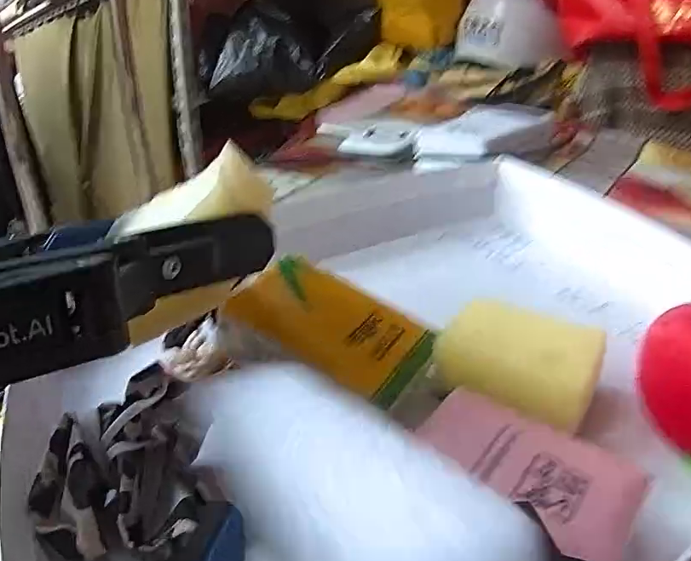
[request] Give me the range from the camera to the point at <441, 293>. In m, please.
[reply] About 0.268 m from the camera.
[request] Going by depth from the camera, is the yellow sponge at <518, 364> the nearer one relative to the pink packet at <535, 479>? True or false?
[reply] false
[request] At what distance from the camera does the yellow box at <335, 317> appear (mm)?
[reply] The depth is 186 mm.
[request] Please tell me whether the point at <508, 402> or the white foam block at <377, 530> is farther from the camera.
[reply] It's the point at <508, 402>.
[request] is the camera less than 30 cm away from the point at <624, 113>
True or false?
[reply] false
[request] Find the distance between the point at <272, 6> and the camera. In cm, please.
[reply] About 98.0 cm from the camera.
